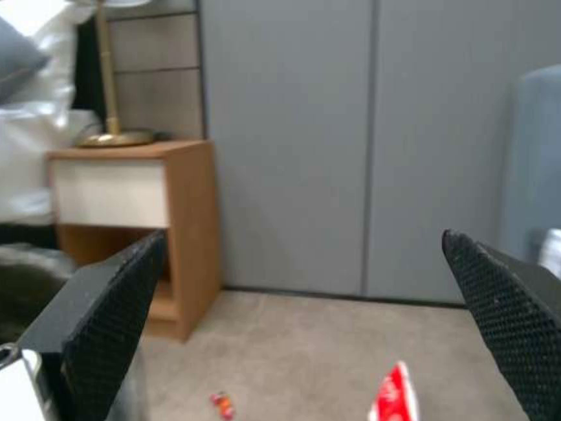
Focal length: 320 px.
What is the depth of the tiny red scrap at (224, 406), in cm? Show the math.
True size ≈ 7.2 cm
Edges: (217, 393), (232, 419)
Size in the image = √((232 − 217)² + (419 − 393)²) = 30 px
Depth = focal length × true size / size in the image = 320 × 7.2 / 30 = 76.8 cm
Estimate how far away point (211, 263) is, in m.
1.183
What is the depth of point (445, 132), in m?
0.984
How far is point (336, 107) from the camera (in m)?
1.040
